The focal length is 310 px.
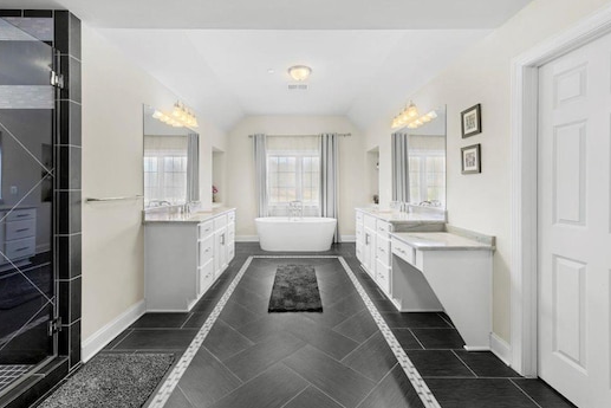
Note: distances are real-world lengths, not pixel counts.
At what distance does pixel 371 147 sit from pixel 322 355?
4360mm

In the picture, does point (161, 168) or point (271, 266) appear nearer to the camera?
point (161, 168)

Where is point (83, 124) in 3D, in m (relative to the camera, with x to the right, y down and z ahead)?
(-1.53, -0.55, 2.07)

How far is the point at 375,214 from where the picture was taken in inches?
157

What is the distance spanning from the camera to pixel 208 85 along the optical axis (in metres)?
4.02

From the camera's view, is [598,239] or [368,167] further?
[368,167]

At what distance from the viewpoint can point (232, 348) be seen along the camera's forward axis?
7.69ft

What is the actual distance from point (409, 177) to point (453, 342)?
205 cm

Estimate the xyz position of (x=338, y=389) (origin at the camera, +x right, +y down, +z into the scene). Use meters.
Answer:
(0.19, 1.09, 1.91)

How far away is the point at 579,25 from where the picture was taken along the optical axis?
5.08 ft

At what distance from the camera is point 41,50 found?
6.18 feet

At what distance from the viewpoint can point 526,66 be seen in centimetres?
194

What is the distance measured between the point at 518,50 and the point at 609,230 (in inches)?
47.4

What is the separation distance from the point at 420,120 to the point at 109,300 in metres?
3.51

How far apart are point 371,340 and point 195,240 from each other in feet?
5.99

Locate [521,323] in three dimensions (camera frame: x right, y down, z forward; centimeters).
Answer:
(137, 75, 207)

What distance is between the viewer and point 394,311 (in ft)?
10.1

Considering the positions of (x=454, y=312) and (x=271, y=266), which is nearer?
(x=454, y=312)

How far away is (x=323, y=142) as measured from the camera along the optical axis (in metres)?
6.42

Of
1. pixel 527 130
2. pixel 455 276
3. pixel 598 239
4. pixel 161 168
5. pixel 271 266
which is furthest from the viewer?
pixel 271 266

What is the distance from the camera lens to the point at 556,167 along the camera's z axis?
1865 mm

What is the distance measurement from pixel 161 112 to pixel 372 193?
448 centimetres

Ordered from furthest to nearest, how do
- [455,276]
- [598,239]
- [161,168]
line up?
[161,168] → [455,276] → [598,239]
